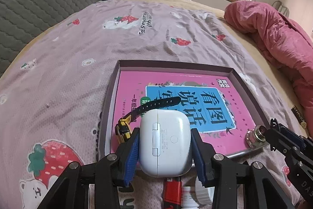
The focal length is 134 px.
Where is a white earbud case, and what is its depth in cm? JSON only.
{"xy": [165, 143], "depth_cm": 10.0}
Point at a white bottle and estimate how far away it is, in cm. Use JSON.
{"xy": [190, 200], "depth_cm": 13.6}
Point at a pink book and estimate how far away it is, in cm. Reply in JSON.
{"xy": [190, 97], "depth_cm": 27.2}
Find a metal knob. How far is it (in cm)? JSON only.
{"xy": [254, 139], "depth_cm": 19.9}
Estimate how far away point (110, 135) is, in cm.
18.7
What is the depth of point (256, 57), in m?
0.567
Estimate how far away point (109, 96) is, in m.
0.214
